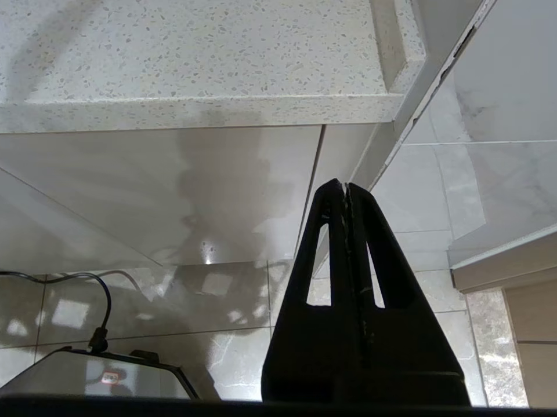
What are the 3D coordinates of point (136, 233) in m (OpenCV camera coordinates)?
(-0.262, 0.046, 0.722)

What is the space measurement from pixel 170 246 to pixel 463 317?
36.78 inches

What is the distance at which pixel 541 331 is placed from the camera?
3.411 feet

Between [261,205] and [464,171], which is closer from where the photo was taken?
[464,171]

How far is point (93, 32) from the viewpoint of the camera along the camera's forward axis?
295 mm

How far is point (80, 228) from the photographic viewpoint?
2.227 ft

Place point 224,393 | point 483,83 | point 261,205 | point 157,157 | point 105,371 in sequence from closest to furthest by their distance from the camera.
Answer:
point 483,83, point 157,157, point 261,205, point 105,371, point 224,393

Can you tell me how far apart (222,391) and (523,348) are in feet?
3.085

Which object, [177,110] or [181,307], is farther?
[181,307]

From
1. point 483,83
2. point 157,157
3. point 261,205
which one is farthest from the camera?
point 261,205

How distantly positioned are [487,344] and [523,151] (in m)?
1.011

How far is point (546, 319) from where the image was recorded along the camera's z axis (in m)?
1.015

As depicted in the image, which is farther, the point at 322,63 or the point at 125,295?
the point at 125,295

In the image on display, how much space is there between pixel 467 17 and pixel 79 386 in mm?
881

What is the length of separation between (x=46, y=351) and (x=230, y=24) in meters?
1.061

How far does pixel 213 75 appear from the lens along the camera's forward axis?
0.280 m

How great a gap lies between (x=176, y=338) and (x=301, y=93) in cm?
94.0

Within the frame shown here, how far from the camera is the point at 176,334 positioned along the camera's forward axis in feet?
3.457

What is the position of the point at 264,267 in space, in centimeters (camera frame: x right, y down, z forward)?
(-3.6, 17.3, 110.5)

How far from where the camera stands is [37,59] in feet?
0.940

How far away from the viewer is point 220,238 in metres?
0.791

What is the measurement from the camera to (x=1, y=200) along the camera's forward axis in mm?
539

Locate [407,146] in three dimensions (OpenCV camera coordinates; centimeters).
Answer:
(12.5, -6.1, 35.3)
